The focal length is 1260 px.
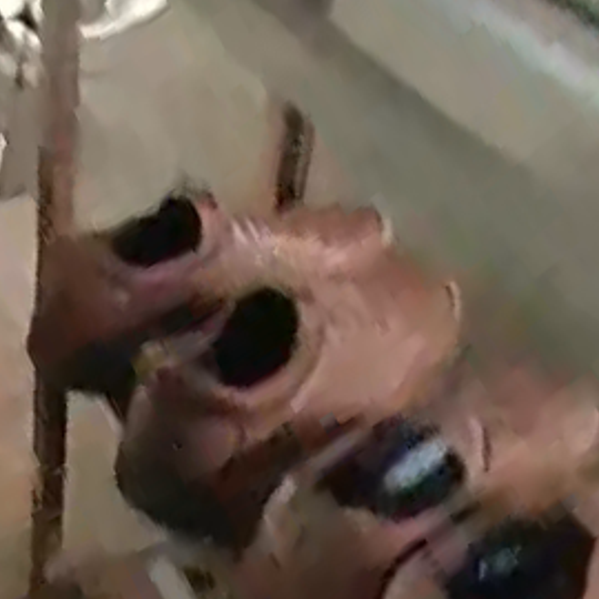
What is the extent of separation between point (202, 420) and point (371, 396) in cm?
11.4

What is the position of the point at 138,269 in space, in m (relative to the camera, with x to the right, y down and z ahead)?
(-0.104, -0.019, 0.815)

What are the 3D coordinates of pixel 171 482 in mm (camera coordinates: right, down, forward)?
(-73, 104, 717)

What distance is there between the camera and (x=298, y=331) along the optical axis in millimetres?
738

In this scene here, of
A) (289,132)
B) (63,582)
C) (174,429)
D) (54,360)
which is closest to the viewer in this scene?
(174,429)

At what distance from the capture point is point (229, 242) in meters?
0.790

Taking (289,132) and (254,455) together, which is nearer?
(254,455)

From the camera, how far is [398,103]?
126.2 centimetres

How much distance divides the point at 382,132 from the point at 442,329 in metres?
0.503

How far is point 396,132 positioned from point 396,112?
2.0 centimetres

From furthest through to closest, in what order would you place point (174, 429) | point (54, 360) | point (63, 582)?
point (63, 582), point (54, 360), point (174, 429)

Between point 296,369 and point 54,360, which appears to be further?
point 54,360

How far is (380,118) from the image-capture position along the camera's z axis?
1256 millimetres

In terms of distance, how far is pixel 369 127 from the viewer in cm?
128.0

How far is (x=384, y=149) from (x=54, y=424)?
47.2cm

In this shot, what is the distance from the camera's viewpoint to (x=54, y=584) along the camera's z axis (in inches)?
42.07

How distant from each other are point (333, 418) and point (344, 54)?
22.06 inches

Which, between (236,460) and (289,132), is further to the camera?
(289,132)

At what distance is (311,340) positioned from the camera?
28.89 inches

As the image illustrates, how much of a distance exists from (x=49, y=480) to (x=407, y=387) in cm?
39.0

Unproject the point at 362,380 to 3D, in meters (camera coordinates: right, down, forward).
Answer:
(0.037, 0.048, 0.753)

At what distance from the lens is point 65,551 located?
105.8 centimetres

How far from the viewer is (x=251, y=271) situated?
0.780 metres
